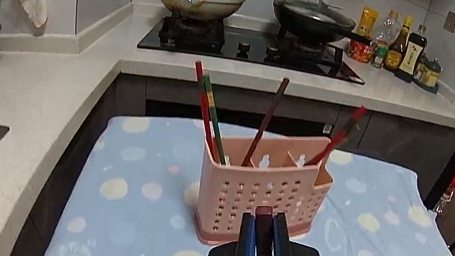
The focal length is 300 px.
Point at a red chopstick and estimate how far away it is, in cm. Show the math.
Position in the image: (340, 137)
Edges: (313, 164), (365, 108)
Apparent span = √((365 - 313)² + (164 - 108)²) = 76 px
Real span ≈ 9.6 cm
Depth = focal length · real span / apparent span = 300 · 9.6 / 76 = 37.9 cm
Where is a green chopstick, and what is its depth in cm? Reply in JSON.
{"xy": [207, 82], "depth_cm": 34.4}
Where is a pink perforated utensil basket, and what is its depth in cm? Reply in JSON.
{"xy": [231, 190], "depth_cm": 35.8}
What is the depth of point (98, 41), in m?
0.81
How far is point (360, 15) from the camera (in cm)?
132.7
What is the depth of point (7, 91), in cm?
47.9
